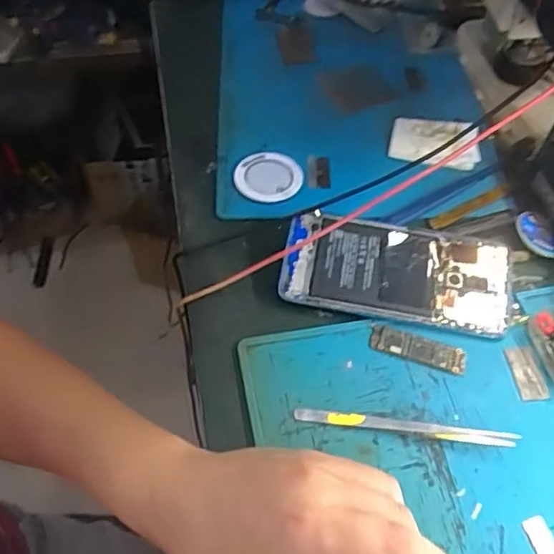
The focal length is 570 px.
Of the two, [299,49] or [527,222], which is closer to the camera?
[527,222]

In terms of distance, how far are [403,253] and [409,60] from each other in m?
0.269

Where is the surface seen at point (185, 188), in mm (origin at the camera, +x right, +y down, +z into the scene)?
(-77, -74, 476)

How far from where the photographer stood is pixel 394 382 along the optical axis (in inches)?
14.70

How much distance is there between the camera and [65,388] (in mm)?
357

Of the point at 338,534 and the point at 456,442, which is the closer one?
the point at 338,534

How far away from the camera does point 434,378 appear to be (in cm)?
37.6

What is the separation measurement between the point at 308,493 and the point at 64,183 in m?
1.226

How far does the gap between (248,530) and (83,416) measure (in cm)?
13.0

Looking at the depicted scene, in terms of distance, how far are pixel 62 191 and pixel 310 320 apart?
1.096m

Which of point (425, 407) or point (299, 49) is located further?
point (299, 49)

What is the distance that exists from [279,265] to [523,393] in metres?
0.184

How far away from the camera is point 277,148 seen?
0.487m

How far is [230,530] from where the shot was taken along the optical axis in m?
0.267

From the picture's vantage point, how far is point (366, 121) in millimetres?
526

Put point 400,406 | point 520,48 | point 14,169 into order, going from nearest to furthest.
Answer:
point 400,406 → point 520,48 → point 14,169

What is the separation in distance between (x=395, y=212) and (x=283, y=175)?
0.326 feet

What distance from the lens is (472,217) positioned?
0.458 meters

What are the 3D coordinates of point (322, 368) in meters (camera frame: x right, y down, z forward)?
(0.030, 0.061, 0.378)

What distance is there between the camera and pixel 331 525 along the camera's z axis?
25.7 centimetres

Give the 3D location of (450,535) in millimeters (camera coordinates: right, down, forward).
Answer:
(98, 146, 320)

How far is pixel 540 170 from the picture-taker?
446 mm

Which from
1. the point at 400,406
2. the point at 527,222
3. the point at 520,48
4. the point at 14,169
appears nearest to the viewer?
the point at 400,406
